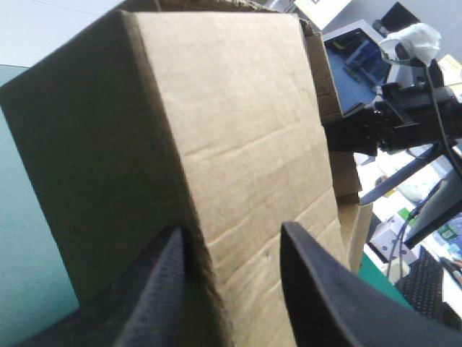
[request] wrist camera vertical offset from the tool axis to the box at [198, 110]
(A) 1.7 inches up (B) 1.7 inches down
[reply] A
[request] Should the end effector go left or right so it's aligned with the box at [198, 110]?
(A) left (B) right
[reply] A
[request] how far do I still have to push forward to be even with the box at [198, 110]
(Unit: inches)
[reply] 0.8 inches
